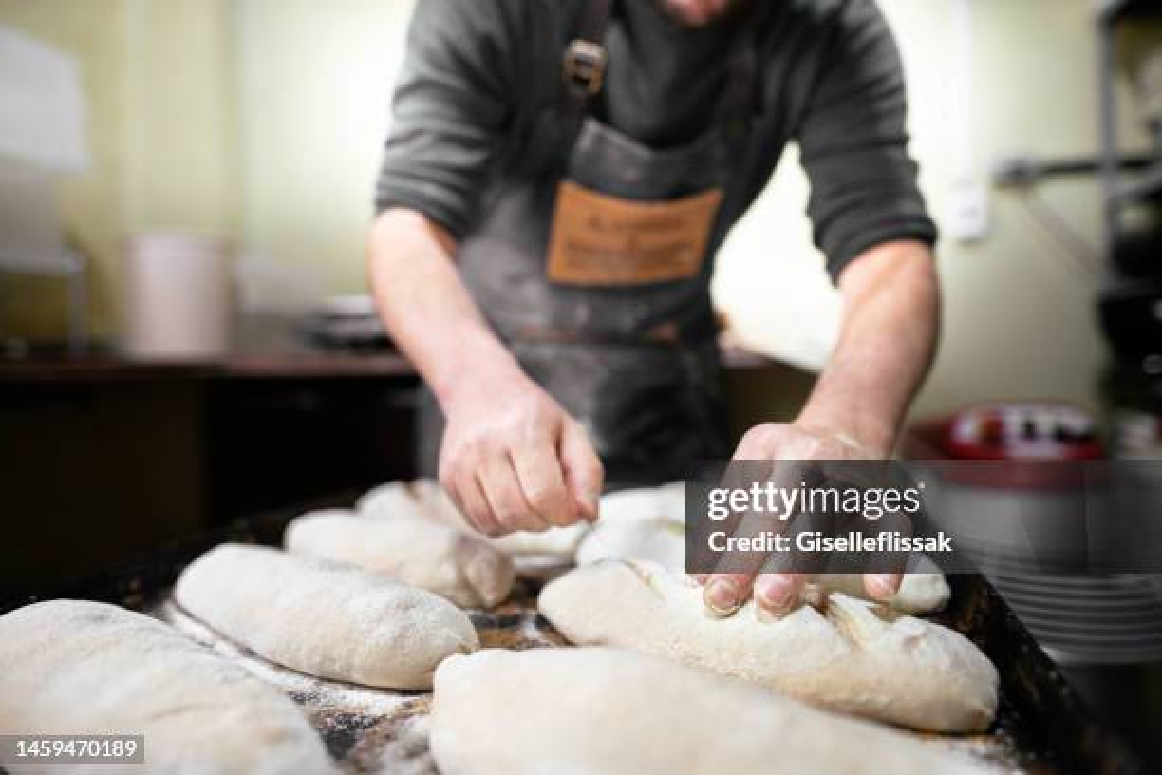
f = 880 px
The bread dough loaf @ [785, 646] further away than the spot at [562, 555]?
no

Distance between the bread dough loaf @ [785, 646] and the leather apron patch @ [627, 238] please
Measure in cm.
They're about 43 centimetres apart.

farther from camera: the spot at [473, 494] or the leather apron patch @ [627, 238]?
It's the leather apron patch @ [627, 238].

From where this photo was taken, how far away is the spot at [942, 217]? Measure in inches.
I'd say 25 inches.

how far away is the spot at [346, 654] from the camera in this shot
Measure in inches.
Approximately 20 inches.

